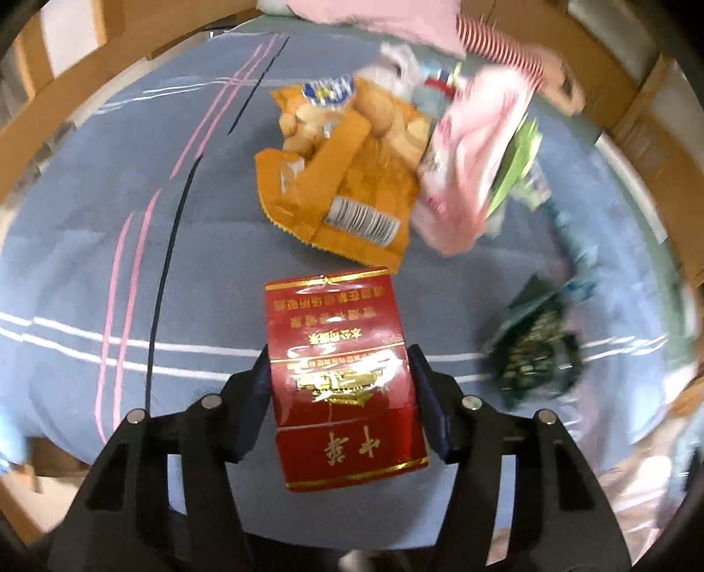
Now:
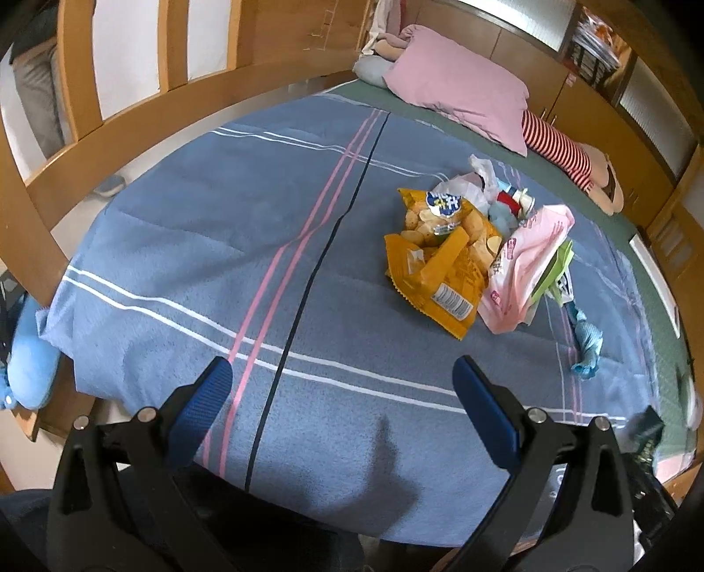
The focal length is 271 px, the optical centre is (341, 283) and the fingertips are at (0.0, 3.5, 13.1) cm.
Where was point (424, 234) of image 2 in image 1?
[310, 138]
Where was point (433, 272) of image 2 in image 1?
[313, 183]
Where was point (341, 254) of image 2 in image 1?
[206, 196]
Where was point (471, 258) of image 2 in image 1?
[387, 155]
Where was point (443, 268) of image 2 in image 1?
[332, 174]
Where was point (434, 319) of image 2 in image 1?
[338, 253]
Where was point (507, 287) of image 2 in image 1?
[452, 188]
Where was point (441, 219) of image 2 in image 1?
[330, 111]
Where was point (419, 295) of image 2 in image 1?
[302, 221]
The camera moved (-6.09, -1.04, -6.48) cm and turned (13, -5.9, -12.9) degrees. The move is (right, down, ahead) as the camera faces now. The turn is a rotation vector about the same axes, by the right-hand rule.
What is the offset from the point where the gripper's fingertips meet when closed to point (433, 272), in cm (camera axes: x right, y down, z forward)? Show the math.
Same point in image 1: (313, 183)
Lens distortion: small
Corrected for the turn = (313, 183) rotated by (-13, 5.9, 12.9) degrees = (357, 248)
Disparity in x = 357 - 433 = -76 px
Pixels from centre = 357 - 341 = 16 px
Depth = (focal length · move right - pixels from centre · move ahead) / disparity = (271 · (-6.09) - 16 · (-6.48)) / (-76) = (-1650.39 - (-103.68)) / (-76) = -1546.71 / (-76) = 20.4 cm
Right of the camera ≈ 7.3 cm
Down from the camera ≈ -0.8 cm
From the fingertips = (right, down, depth) - fingertips = (7.3, -0.8, 20.4) - (0.0, 3.5, 13.1) = (7.3, -4.3, 7.3) cm
Would closing now pinch that exact spot? no
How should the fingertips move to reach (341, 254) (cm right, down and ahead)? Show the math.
Same point in image 1: (206, 196)
Lens distortion: too large to triangulate
Depth ≈ 24.6 cm
Right of the camera = (x - centre x) · depth / focal length = (341 - 341) · 24.6 / 271 = 0.0 cm
Down from the camera = (y - centre y) · depth / focal length = (254 - 283) · 24.6 / 271 = -2.6 cm
From the fingertips = (right, down, depth) - fingertips = (0.0, -2.6, 24.6) - (0.0, 3.5, 13.1) = (0.0, -6.1, 11.5) cm
Would closing now pinch that exact spot? no
